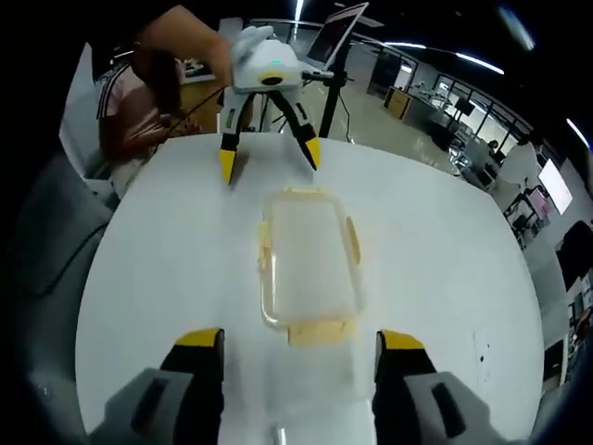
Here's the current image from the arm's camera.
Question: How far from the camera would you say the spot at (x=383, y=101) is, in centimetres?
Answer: About 435.7 cm.

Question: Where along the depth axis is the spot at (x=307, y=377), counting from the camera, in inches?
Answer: Depth: 5.8 in.

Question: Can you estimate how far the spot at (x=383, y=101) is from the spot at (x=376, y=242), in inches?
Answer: Roughly 247.0 in.

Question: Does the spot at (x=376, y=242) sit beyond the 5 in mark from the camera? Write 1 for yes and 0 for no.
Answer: 1

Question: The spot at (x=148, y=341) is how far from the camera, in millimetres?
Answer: I'd say 135 mm.

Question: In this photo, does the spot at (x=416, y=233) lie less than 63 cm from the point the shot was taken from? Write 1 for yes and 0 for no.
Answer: 1

